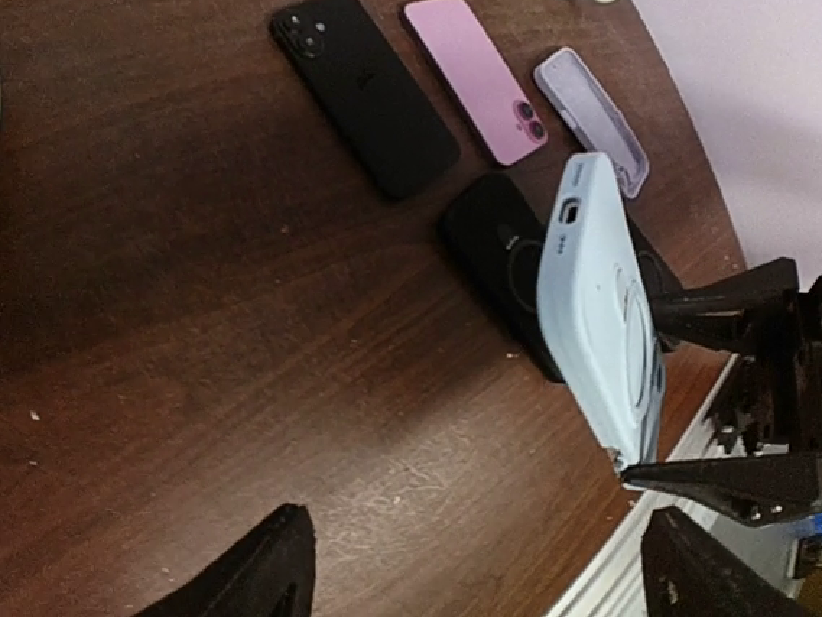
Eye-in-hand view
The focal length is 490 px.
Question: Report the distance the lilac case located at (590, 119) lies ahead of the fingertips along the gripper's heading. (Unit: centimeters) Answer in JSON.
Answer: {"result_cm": 39.6}

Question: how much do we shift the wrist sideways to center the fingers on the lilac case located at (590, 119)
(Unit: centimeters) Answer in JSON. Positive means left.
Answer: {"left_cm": -10.2}

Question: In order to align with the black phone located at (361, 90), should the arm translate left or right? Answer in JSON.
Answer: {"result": "left"}

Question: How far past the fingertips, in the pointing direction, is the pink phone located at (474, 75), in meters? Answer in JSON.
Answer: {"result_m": 0.317}

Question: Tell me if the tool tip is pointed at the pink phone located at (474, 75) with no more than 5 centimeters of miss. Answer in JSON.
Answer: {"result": false}

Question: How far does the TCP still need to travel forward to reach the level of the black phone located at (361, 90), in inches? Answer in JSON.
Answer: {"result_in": 9.6}

